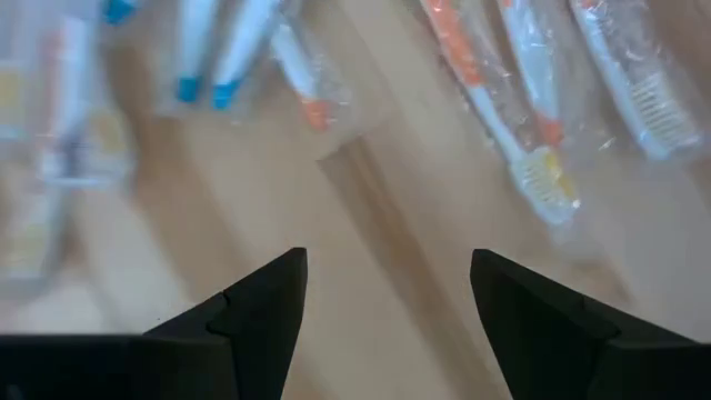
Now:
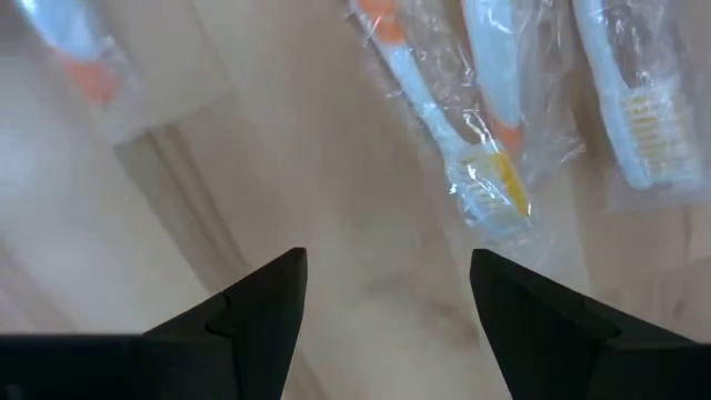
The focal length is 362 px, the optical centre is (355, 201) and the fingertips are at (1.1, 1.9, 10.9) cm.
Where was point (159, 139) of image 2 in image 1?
[351, 149]
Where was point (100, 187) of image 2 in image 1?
[310, 191]
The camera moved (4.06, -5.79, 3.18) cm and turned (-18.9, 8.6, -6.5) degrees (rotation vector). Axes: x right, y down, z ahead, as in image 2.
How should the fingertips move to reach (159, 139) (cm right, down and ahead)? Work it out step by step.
In image 1: (351, 149)
Lens distortion: small
With the camera's turn undone = (351, 149) rotated by (18.9, -8.6, 6.5) degrees = (306, 11)
Disparity in x = 306 - 159 = 147 px
Pixels from centre = 306 - 355 = -49 px
Depth = (focal length * move right - pixels from centre * move ahead) / disparity = (362 * 4.06 - (-49) * 3.18) / 147 = (1469.72 - (-155.82)) / 147 = 1625.54 / 147 = 11.1 cm
Right of the camera = (x - centre x) * depth / focal length = (159 - 355) * 11.1 / 362 = -6.0 cm
Down from the camera = (y - centre y) * depth / focal length = (139 - 201) * 11.1 / 362 = -1.9 cm
Offset = (right, down, depth) - fingertips = (-6.0, -1.9, 11.1) - (1.1, 1.9, 10.9) = (-7.1, -3.8, 0.2) cm
Is that point where the fingertips would close? no
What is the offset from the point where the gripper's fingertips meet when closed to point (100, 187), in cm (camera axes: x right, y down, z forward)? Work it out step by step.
In image 1: (310, 191)
Lens distortion: small
With the camera's turn undone = (310, 191) rotated by (18.9, -8.6, 6.5) degrees = (257, 54)
Disparity in x = 257 - 100 = 157 px
Pixels from centre = 257 - 355 = -98 px
Depth = (focal length * move right - pixels from centre * move ahead) / disparity = (362 * 4.06 - (-98) * 3.18) / 157 = (1469.72 - (-311.64)) / 157 = 1781.36 / 157 = 11.3 cm
Right of the camera ≈ -8.1 cm
Down from the camera ≈ -0.5 cm
Offset = (right, down, depth) - fingertips = (-8.1, -0.5, 11.3) - (1.1, 1.9, 10.9) = (-9.2, -2.4, 0.4) cm
Is that point where the fingertips would close? no
